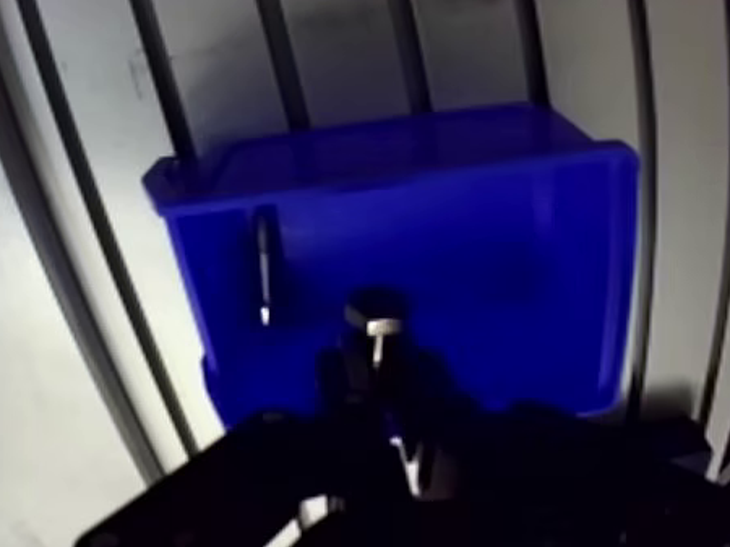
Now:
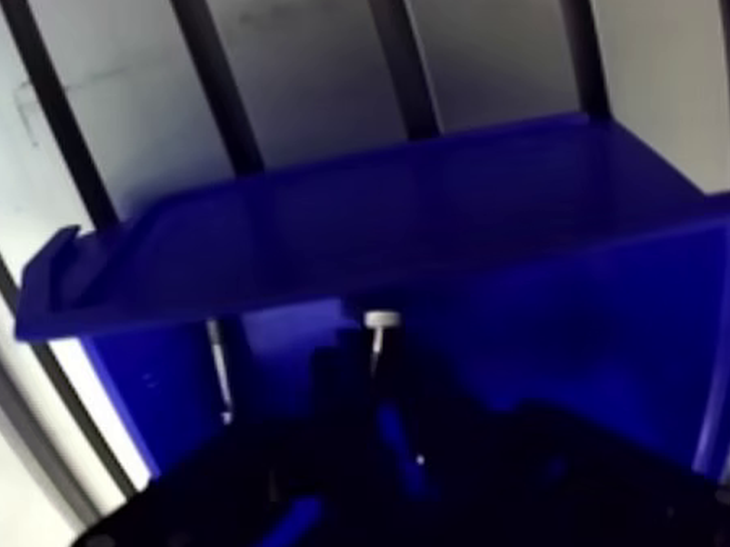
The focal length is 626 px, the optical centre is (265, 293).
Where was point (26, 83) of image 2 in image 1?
[140, 50]
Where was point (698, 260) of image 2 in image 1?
[598, 188]
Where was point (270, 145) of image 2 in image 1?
[315, 109]
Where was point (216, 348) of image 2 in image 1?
[263, 255]
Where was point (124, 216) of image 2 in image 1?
[202, 155]
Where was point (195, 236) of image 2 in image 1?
[272, 160]
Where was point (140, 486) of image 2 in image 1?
[177, 385]
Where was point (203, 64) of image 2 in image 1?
[274, 50]
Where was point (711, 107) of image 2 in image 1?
[623, 103]
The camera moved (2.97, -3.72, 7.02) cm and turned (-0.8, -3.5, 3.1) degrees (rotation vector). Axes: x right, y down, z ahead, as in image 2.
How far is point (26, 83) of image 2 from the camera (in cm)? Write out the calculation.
Match in image 1: (140, 50)
Lens distortion: too large to triangulate
Depth ≈ 17.0 cm
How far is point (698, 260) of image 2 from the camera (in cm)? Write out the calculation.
Match in image 1: (598, 188)
Lens distortion: too large to triangulate
Depth ≈ 10.8 cm
